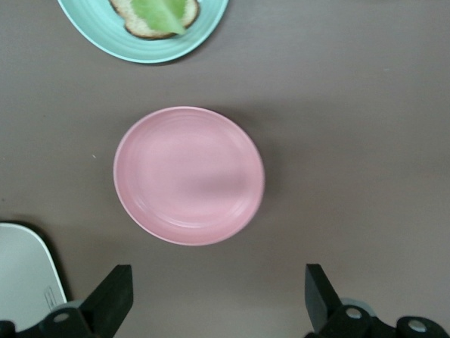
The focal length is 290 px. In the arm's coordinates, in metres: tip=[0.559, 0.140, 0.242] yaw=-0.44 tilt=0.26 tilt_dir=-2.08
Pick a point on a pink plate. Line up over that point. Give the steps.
Pink plate: at (189, 174)
Where the gripper would land: (233, 144)
Gap right in the picture ≈ -0.063 m
Gap up in the picture ≈ -0.045 m
Picture right, in the arm's axes = (cos(yaw), sin(yaw)) = (cos(-0.44), sin(-0.44)) = (0.905, -0.426)
Picture up, in the arm's axes = (-sin(yaw), cos(yaw)) = (0.426, 0.905)
Move = gap right · picture right + gap up · picture up = -0.063 · (0.905, -0.426) + (-0.045) · (0.426, 0.905) = (-0.076, -0.014) m
Target = tip + move = (0.559, 0.140) + (-0.076, -0.014) = (0.483, 0.126) m
Length of the move = √((-0.076)² + (-0.014)²) = 0.077 m
Already lined up (within 0.02 m)? 0.077 ≥ 0.02, so no
